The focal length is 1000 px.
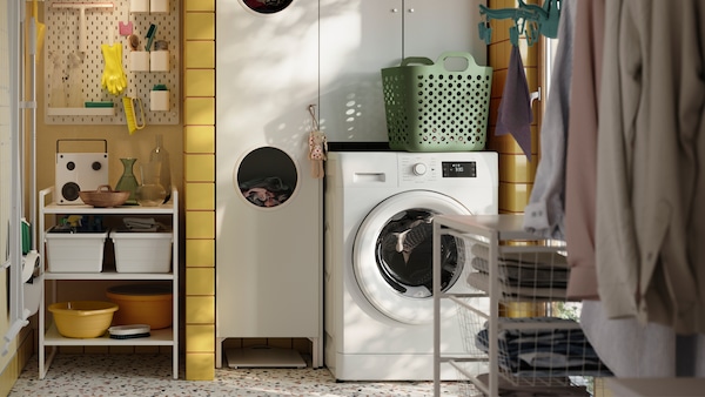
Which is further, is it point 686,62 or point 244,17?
point 244,17

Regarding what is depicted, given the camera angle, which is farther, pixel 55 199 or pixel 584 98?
pixel 55 199

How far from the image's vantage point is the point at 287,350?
4.87 meters

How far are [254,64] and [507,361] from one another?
2.24 m

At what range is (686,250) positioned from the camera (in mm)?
1851

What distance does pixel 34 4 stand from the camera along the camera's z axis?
14.1ft

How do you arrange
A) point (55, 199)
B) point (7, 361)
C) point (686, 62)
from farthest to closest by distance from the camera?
point (55, 199), point (7, 361), point (686, 62)

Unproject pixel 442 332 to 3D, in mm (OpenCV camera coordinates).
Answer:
(395, 591, 4375)

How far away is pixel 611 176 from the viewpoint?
6.18 feet

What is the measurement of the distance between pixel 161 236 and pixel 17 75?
1014 millimetres

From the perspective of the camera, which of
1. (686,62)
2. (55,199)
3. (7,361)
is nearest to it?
(686,62)

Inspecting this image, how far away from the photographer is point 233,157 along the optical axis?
4449mm

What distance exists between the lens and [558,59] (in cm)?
234

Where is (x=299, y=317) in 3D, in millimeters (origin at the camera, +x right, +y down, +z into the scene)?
(-244, 545, 4547)

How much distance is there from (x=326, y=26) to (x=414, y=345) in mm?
1487

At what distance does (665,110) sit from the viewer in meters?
1.81

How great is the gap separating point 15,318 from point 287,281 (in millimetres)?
1230

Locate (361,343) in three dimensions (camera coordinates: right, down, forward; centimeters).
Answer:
(4, 63, 432)

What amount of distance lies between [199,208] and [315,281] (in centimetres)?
63

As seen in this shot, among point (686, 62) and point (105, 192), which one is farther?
point (105, 192)

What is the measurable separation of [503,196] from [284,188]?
3.24 ft

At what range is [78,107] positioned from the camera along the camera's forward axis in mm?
4848

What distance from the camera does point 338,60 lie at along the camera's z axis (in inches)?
178
